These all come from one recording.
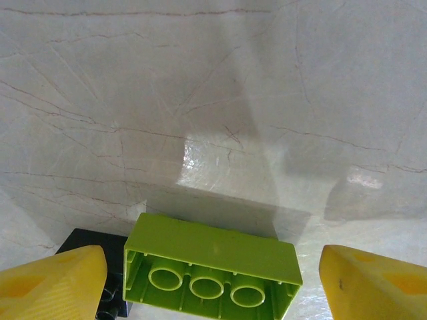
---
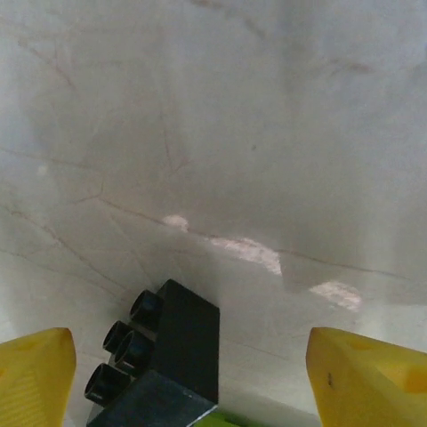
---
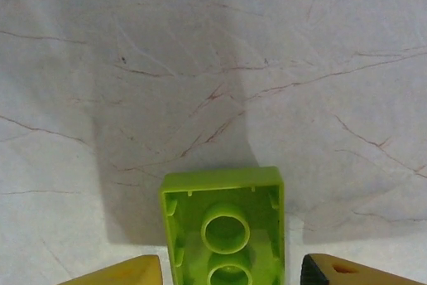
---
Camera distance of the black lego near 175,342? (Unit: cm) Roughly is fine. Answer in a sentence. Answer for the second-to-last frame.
By my estimate, the black lego near 175,342 is 9 centimetres from the camera.
